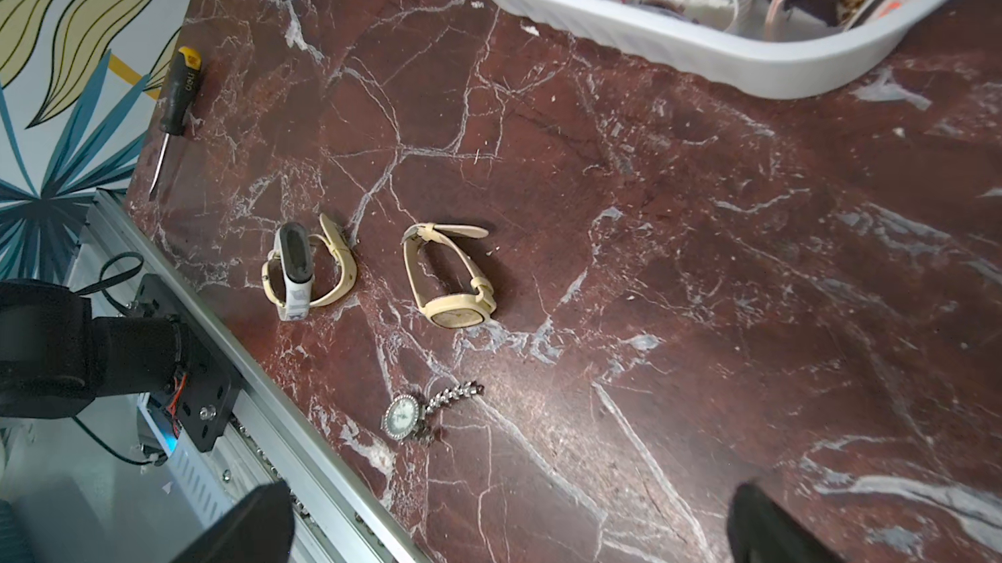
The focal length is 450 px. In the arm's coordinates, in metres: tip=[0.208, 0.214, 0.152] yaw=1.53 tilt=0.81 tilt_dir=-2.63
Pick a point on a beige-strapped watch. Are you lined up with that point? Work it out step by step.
Beige-strapped watch: pixel (461, 310)
Going straight down, the gripper lands at: (648, 417)
Error right in the image: about -0.092 m
Error up in the image: about 0.049 m
Image right, in the arm's axes = (cos(yaw), sin(yaw)) = (cos(1.53), sin(1.53)) = (0.041, 0.999)
Image up, in the arm's axes = (-sin(yaw), cos(yaw)) = (-0.999, 0.041)
Move = error right * image right + error up * image up = -0.092 * (0.041, 0.999) + 0.049 * (-0.999, 0.041) = (-0.053, -0.090) m
Target = tip + move = (0.208, 0.214) + (-0.053, -0.090) = (0.155, 0.124) m
Distance to move = sqrt((-0.053)^2 + (-0.090)^2) = 0.104 m
Lined up (within 0.02 m)? 0.104 >= 0.02, so no
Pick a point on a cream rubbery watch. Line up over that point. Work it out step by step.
Cream rubbery watch: pixel (291, 248)
Going straight down, the gripper lands at: (648, 417)
Error right in the image: about -0.230 m
Error up in the image: about 0.093 m
Image right, in the arm's axes = (cos(yaw), sin(yaw)) = (cos(1.53), sin(1.53)) = (0.041, 0.999)
Image up, in the arm's axes = (-sin(yaw), cos(yaw)) = (-0.999, 0.041)
Move = error right * image right + error up * image up = -0.230 * (0.041, 0.999) + 0.093 * (-0.999, 0.041) = (-0.102, -0.226) m
Target = tip + move = (0.208, 0.214) + (-0.102, -0.226) = (0.106, -0.012) m
Distance to move = sqrt((-0.102)^2 + (-0.226)^2) = 0.248 m
Lined up before the move (within 0.02 m)? 0.248 >= 0.02, so no
